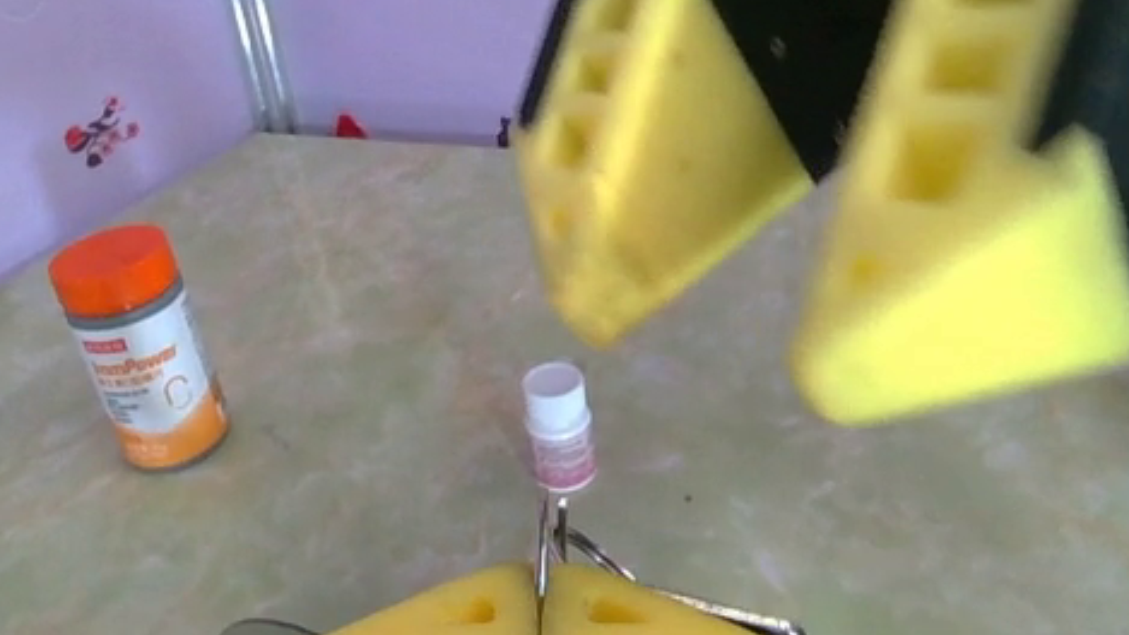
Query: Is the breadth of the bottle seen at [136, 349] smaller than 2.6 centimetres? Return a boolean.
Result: false
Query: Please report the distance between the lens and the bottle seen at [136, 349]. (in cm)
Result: 41.4 centimetres
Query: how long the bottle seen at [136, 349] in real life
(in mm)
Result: 117 millimetres
